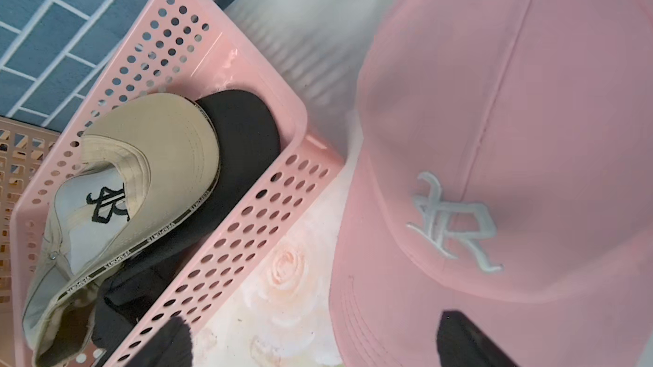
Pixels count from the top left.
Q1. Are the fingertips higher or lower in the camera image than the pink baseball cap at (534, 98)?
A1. The fingertips are lower in the camera image.

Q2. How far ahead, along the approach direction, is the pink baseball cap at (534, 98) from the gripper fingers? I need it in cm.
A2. I'd say 4.1 centimeters.

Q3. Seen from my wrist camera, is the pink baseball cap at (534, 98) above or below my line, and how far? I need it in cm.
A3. Just 5.4 centimeters up.

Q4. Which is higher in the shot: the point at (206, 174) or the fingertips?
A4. The point at (206, 174) is higher in the shot.

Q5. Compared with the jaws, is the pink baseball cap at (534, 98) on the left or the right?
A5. Right.

